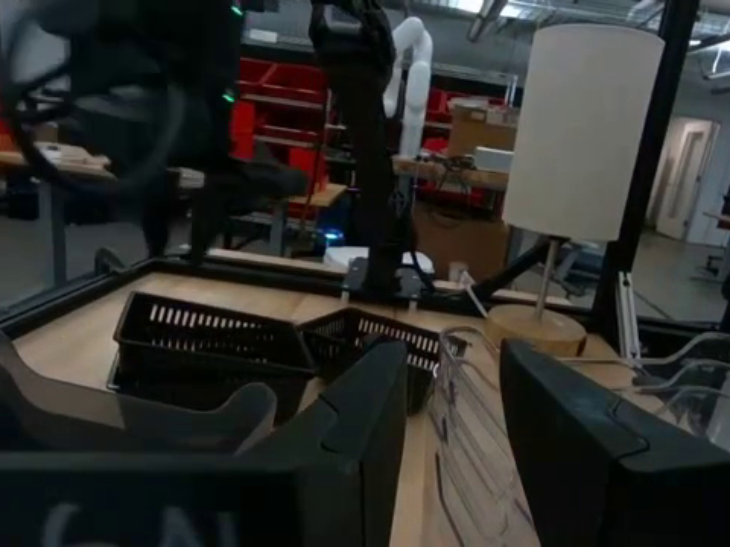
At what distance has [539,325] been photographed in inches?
26.47

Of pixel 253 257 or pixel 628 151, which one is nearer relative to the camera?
pixel 628 151

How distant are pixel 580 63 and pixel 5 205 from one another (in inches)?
174.86

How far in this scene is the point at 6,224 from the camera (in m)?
3.861

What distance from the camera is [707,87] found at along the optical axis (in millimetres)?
4340

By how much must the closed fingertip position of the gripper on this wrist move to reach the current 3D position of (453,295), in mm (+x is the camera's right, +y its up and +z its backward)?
(124, -16, -678)

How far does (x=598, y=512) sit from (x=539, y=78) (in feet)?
2.012

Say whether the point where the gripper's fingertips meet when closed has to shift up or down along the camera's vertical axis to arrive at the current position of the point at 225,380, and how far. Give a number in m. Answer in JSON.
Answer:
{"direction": "down", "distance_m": 0.067}

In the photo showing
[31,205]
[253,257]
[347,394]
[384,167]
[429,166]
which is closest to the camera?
[347,394]

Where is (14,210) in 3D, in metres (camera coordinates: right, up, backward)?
(-2.563, 0.463, -3.872)

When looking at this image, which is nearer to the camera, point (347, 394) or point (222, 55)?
point (347, 394)

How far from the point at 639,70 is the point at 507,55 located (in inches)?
171.44

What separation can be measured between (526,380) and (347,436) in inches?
1.48

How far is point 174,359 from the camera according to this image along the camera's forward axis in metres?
0.404

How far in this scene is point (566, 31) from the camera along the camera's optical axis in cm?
54.3

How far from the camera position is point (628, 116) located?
55.1 cm

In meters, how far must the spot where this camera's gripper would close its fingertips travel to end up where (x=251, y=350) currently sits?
0.402

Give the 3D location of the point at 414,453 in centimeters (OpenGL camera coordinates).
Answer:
(4.3, -15.4, -41.8)

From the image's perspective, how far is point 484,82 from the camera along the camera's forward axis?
4267 millimetres

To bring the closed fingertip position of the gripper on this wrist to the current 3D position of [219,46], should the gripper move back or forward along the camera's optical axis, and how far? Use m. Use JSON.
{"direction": "forward", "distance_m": 0.241}

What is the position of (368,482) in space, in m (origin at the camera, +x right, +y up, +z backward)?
(0.001, -0.027, -0.064)

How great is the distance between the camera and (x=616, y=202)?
0.585 meters

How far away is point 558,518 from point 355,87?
0.573 m

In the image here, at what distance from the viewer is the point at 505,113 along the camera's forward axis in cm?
229.8

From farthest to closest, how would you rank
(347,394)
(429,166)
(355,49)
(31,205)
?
(31,205)
(429,166)
(355,49)
(347,394)

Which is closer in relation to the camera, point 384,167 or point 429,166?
point 384,167

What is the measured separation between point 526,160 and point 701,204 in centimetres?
504.3
